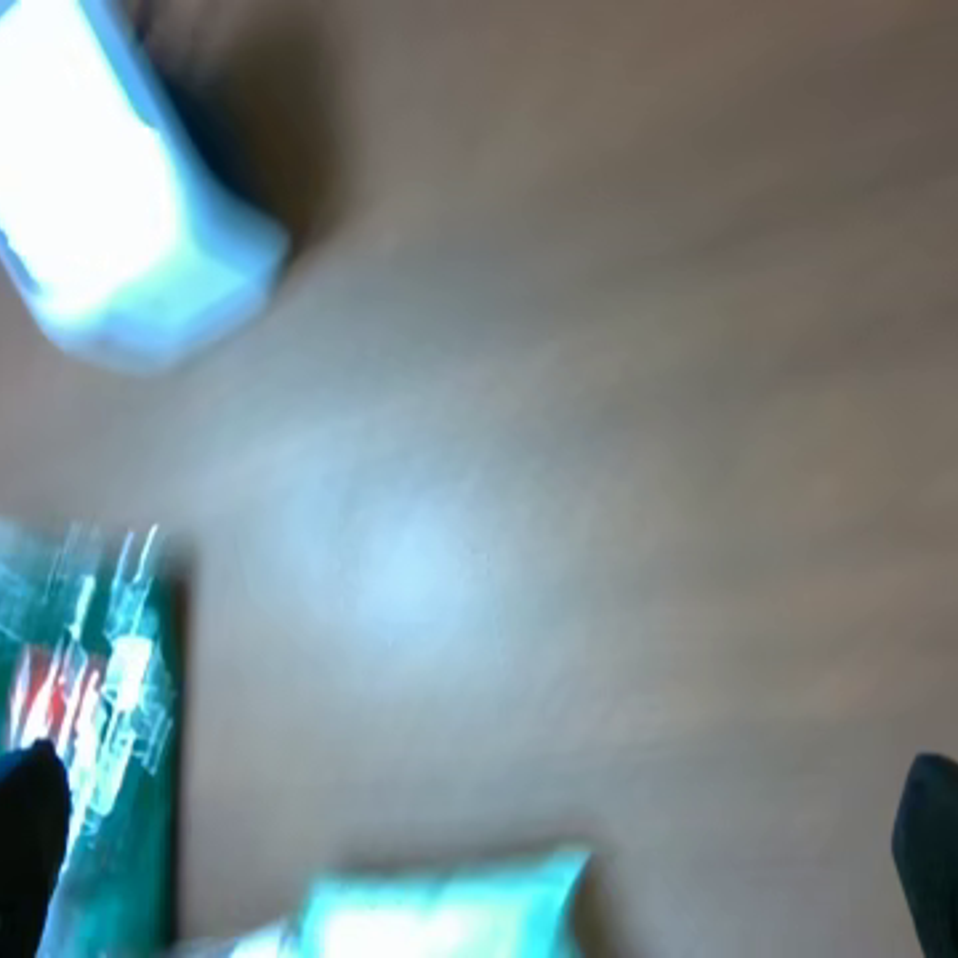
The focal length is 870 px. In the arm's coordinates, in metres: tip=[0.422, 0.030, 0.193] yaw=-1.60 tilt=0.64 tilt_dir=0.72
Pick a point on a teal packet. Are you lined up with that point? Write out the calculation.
Teal packet: pixel (73, 624)
Where the gripper would land if lowered straight down: (775, 598)
Offset right in the image ≈ -0.325 m
Offset up in the image ≈ -0.030 m
Image right, in the arm's axes = (cos(yaw), sin(yaw)) = (cos(-1.60), sin(-1.60)) = (-0.029, -1.000)
Image up, in the arm's axes = (-sin(yaw), cos(yaw)) = (1.000, -0.029)
Move = offset right * image right + offset up * image up = -0.325 * (-0.029, -1.000) + (-0.030) * (1.000, -0.029) = (-0.021, 0.326) m
Goal = tip + move = (0.422, 0.030) + (-0.021, 0.326) = (0.401, 0.356) m
Length of the move = sqrt((-0.021)^2 + 0.326^2) = 0.327 m
Lined up (within 0.02 m)? 0.327 >= 0.02, so no
